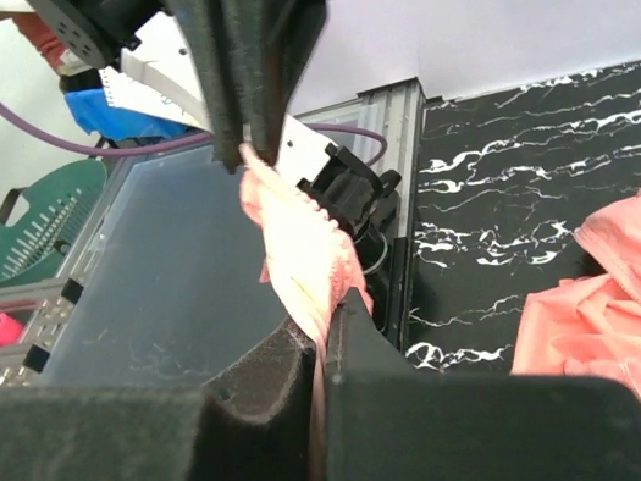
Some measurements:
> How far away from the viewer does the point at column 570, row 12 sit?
Approx. 25.2 in.
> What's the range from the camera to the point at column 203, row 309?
Approx. 26.4 in.
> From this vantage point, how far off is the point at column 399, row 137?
Approx. 28.1 in.
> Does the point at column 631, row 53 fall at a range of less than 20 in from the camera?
No.
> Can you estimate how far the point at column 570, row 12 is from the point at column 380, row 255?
Approx. 15.8 in.
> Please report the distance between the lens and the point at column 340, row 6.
Approx. 27.4 in.
